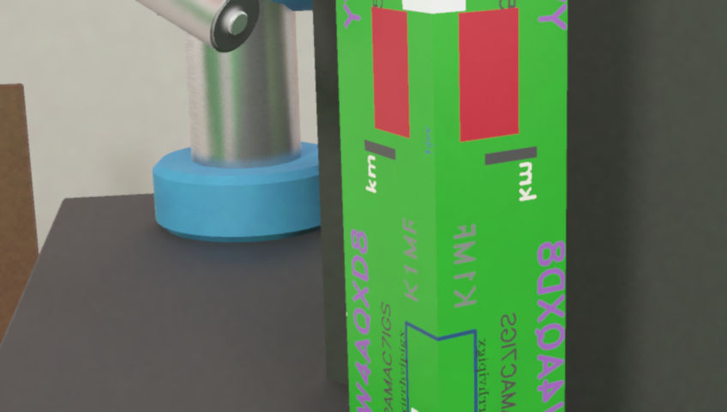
<question>What depth would a depth sensor at the camera report for the surface at column 409, row 153? Use a full sentence.</question>
<answer>The image puts the surface at column 409, row 153 at a depth of 12.8 inches.</answer>
<question>What's the front-to-back distance from the surface at column 396, row 99 to the surface at column 639, row 178, relative to the camera? Use a full sentence.</question>
<answer>The front-to-back separation from the surface at column 396, row 99 back to the surface at column 639, row 178 is 2.5 inches.</answer>
<question>Which has more distance from the camera: the surface at column 700, row 292 or the surface at column 147, row 23? Use a full sentence.</question>
<answer>Between the surface at column 147, row 23 and the surface at column 700, row 292, the one lying at greater depth is the surface at column 147, row 23.</answer>
<question>Tell me the distance from the camera to the surface at column 144, row 344. Use a full sentence.</question>
<answer>The distance from the camera to the surface at column 144, row 344 is 21.6 inches.</answer>
